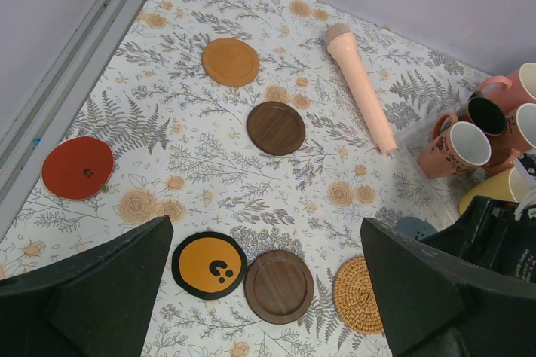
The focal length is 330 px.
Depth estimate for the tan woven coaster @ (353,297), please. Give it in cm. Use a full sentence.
Relative to the camera, the tan woven coaster @ (353,297) sits at a depth of 42.4 cm.
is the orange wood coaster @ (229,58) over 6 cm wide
Yes
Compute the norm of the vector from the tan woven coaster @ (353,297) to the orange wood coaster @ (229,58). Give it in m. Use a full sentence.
The tan woven coaster @ (353,297) and the orange wood coaster @ (229,58) sit about 0.398 m from each other.
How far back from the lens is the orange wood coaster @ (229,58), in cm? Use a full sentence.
The camera sees the orange wood coaster @ (229,58) at a depth of 51.0 cm.
